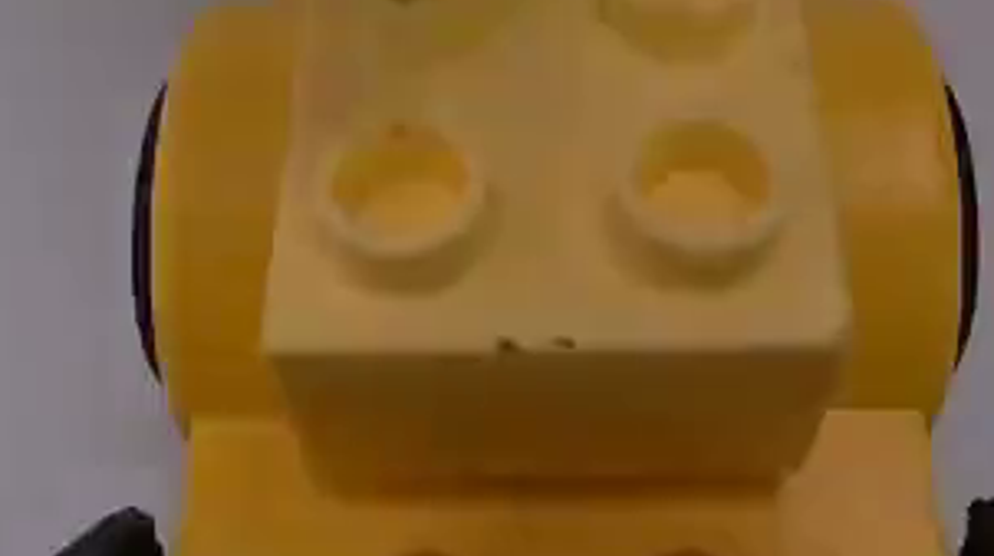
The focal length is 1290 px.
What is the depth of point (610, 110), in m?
0.078
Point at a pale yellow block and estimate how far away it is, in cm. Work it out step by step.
Position in the image: (561, 248)
Opposite edges: (281, 187), (827, 176)
Apparent span = sqrt((827 - 281)**2 + (187 - 176)**2) = 546 px
Physical span ~ 3.2 cm
Depth = focal length * physical span / apparent span = 1290 * 3.2 / 546 = 7.6 cm
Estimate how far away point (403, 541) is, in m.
0.081
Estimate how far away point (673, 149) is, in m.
0.076
